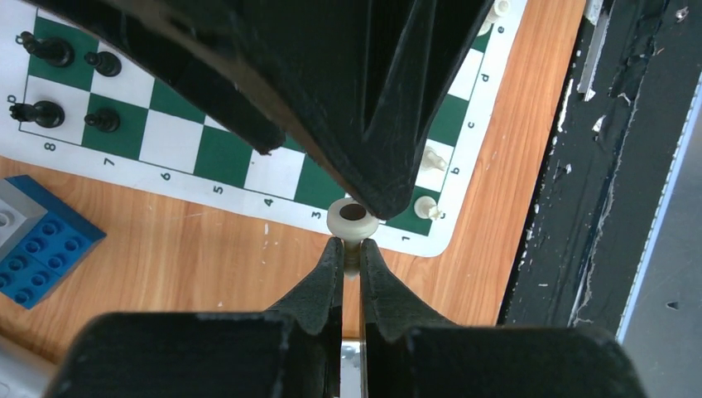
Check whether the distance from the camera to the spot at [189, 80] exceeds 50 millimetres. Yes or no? Yes
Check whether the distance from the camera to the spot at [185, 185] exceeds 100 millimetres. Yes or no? Yes
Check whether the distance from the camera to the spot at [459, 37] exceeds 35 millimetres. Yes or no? Yes
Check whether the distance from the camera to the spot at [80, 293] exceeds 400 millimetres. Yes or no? No
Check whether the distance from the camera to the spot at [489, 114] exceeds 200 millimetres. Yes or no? Yes
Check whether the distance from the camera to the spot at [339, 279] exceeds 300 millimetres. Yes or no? No
